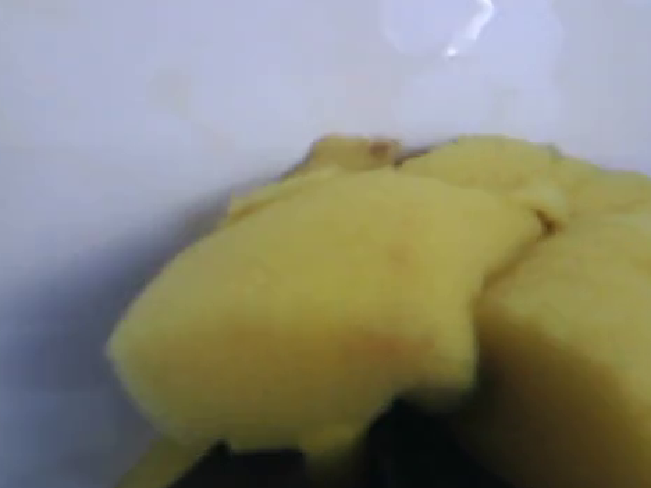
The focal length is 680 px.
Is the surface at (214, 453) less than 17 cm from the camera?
Yes.
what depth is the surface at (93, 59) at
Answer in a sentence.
The distance between the camera and the surface at (93, 59) comes out to 8.7 cm.
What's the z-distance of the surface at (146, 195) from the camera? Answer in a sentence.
The image puts the surface at (146, 195) at a depth of 9.9 cm.
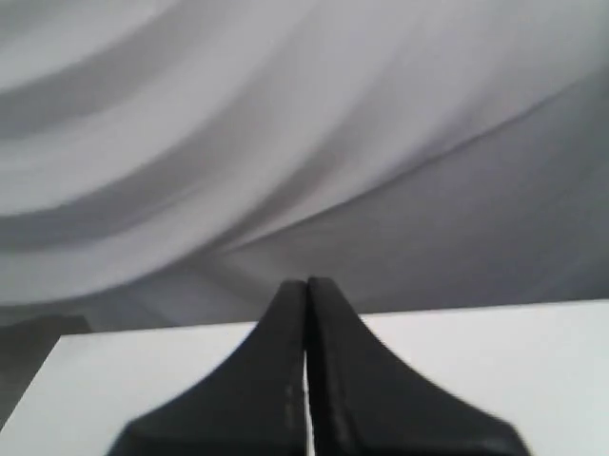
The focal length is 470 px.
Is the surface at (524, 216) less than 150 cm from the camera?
Yes.
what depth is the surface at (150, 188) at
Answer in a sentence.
The distance between the camera and the surface at (150, 188) comes out to 105.0 cm.
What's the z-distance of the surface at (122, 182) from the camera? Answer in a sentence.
The image puts the surface at (122, 182) at a depth of 103.9 cm.
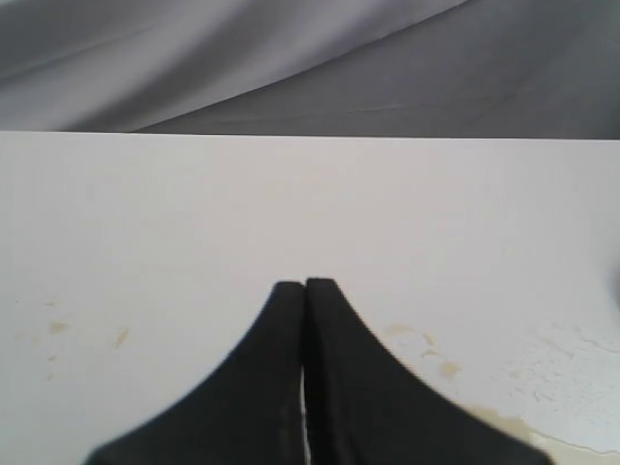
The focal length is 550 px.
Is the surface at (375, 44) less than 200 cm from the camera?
Yes.
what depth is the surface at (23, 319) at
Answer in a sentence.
The distance between the camera and the surface at (23, 319) comes out to 40.2 cm.
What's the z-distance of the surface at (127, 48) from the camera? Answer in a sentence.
The image puts the surface at (127, 48) at a depth of 104.2 cm.
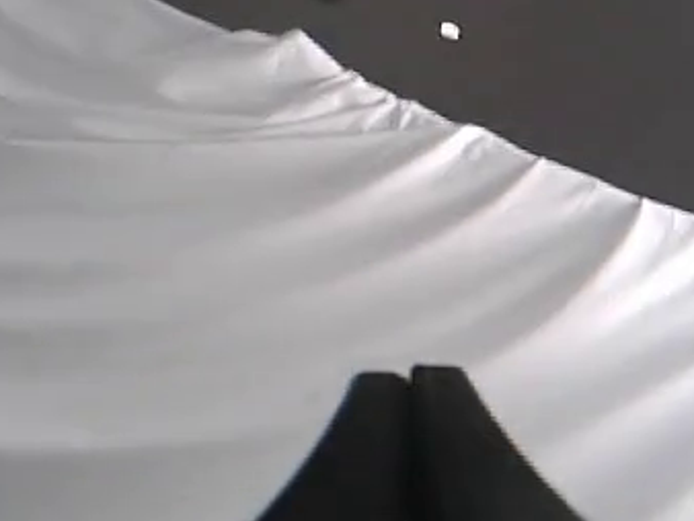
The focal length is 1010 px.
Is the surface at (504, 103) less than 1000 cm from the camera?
Yes.
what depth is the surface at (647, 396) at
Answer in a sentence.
The distance between the camera and the surface at (647, 396) comes out to 124.1 cm.
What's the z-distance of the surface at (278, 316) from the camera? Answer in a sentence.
The image puts the surface at (278, 316) at a depth of 123.2 cm.
